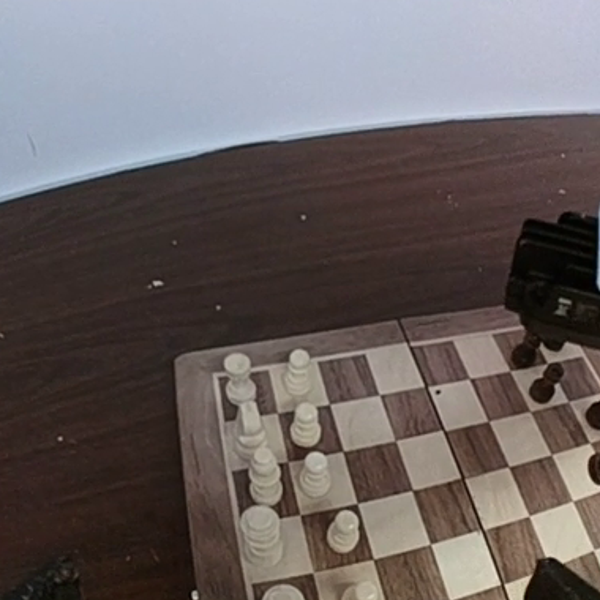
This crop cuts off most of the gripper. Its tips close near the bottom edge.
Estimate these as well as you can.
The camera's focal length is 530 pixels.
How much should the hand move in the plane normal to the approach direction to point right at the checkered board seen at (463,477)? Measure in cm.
Shift 8.5 cm to the right and 10.0 cm down.
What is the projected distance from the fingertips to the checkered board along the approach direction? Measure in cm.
Roughly 14.7 cm ahead of the tips.
